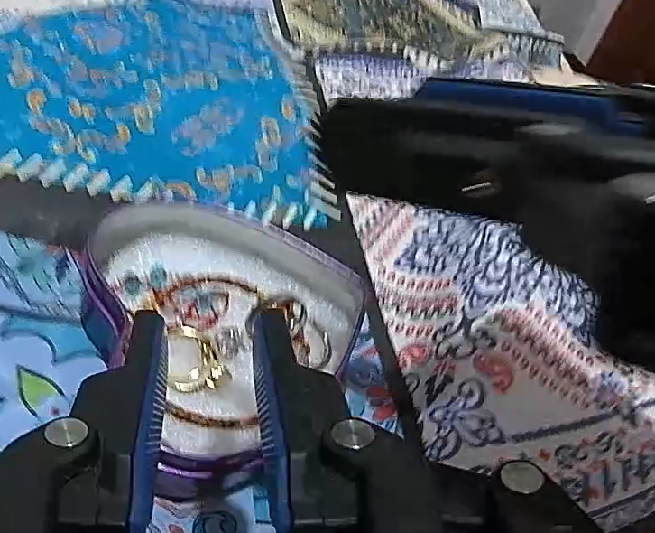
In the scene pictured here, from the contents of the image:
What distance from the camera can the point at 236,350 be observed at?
180 mm

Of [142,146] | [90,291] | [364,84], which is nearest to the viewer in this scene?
[90,291]

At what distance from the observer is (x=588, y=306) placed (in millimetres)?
231

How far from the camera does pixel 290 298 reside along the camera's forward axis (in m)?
0.20

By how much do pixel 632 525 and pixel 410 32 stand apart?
1.459 ft

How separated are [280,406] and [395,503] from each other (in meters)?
0.03

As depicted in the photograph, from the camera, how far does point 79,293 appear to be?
19.3 cm

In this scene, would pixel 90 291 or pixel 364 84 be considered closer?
pixel 90 291

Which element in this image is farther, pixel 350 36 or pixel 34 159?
pixel 350 36

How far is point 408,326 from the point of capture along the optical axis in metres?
0.23

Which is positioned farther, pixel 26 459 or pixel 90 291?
pixel 90 291

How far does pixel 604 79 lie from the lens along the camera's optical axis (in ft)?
6.66

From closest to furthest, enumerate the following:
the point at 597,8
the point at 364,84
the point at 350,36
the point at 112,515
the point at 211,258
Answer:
the point at 112,515, the point at 211,258, the point at 364,84, the point at 350,36, the point at 597,8

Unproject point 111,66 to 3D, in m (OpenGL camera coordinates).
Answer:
(-0.116, 0.109, -0.272)

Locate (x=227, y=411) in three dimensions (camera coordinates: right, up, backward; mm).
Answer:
(-29, -45, -165)

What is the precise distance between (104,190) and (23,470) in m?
0.17

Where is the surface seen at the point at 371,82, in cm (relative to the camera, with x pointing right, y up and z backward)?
(3.1, 11.6, -34.3)

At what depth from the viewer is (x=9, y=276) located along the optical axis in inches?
7.05

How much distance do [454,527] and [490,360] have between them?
0.13 meters

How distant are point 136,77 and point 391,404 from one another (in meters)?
0.21

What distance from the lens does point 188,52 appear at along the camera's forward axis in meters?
0.32

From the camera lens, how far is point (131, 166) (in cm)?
23.5

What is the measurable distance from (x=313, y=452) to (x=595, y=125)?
3.67 inches
